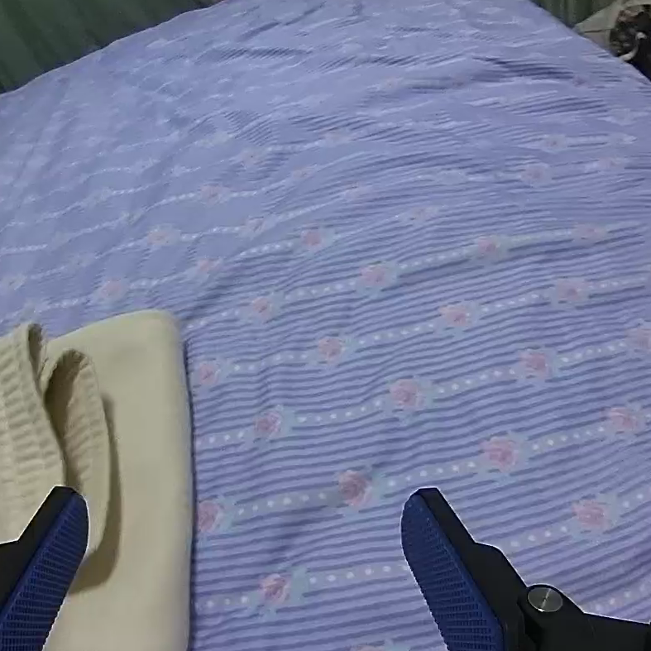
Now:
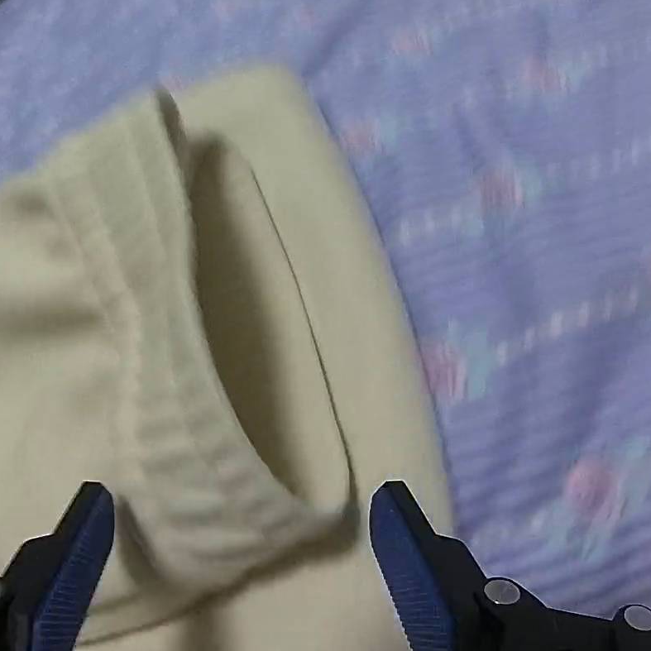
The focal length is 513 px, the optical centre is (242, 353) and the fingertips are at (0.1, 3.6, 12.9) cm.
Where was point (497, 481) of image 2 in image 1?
[221, 575]
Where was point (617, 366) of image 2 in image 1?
[306, 529]
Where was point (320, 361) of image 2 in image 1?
[124, 498]
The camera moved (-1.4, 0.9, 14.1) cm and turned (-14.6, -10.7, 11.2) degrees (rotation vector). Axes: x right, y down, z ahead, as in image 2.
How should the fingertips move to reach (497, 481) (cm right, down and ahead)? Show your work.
In image 1: (221, 575)
Lens distortion: too large to triangulate
Depth ~ 12.3 cm
Right of the camera ~ 6.9 cm
Down from the camera ~ 3.4 cm
Offset = (right, down, depth) - fingertips = (6.9, 3.4, 12.3) - (0.1, 3.6, 12.9) = (6.8, -0.2, -0.6) cm
Between the fingers? no
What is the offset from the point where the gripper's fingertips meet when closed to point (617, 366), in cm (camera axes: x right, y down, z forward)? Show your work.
In image 1: (306, 529)
Lens distortion: too large to triangulate
Depth ~ 11.3 cm
Right of the camera ~ 10.3 cm
Down from the camera ~ 0.4 cm
Offset = (right, down, depth) - fingertips = (10.3, 0.4, 11.3) - (0.1, 3.6, 12.9) = (10.2, -3.2, -1.6) cm
Between the fingers? no
